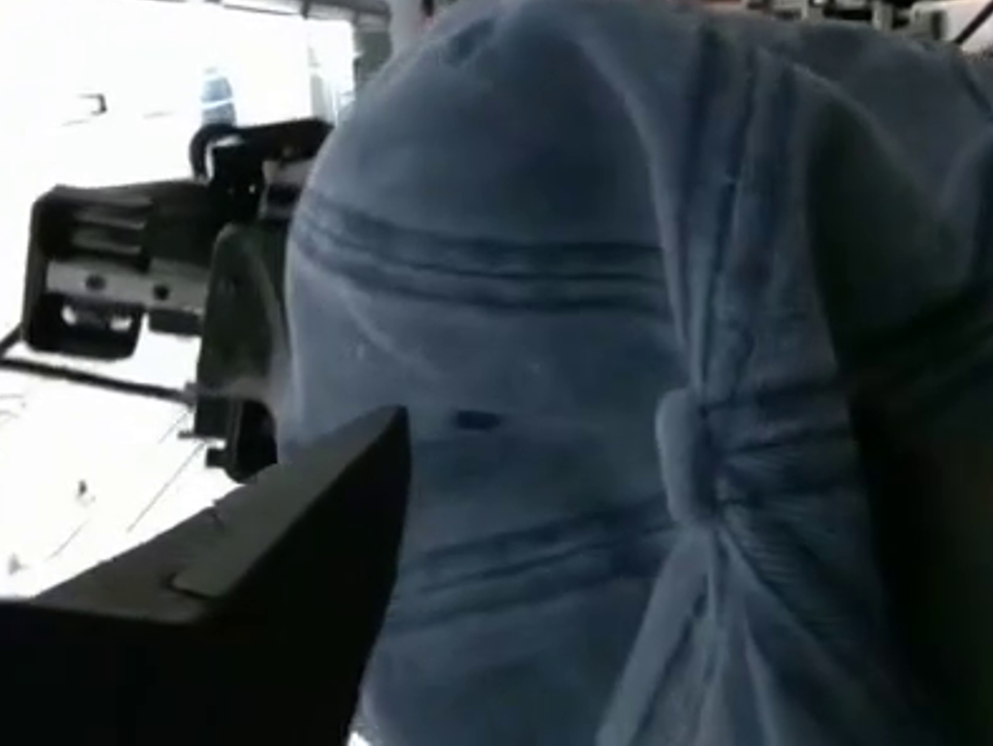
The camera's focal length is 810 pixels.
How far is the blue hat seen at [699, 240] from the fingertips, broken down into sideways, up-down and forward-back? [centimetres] right 0.7 cm, up 3.0 cm, back 1.0 cm
